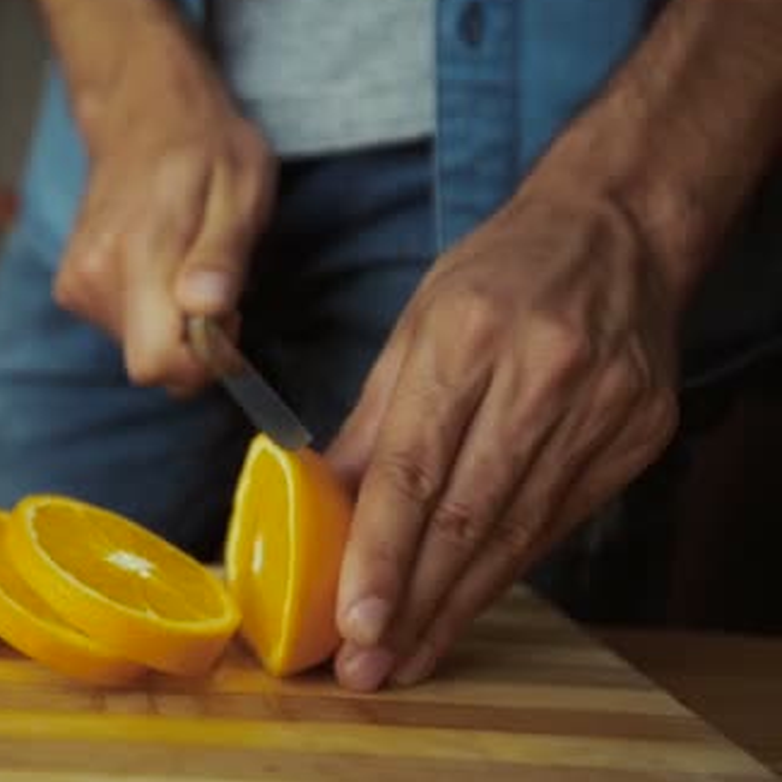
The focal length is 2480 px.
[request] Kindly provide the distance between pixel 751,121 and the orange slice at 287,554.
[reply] 25.3 cm.
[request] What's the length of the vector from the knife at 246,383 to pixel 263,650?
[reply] 9.4 cm.
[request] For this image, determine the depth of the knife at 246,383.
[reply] 83.7 cm.
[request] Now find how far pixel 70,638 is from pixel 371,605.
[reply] 9.6 cm.
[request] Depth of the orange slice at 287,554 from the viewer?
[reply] 78.6 cm.
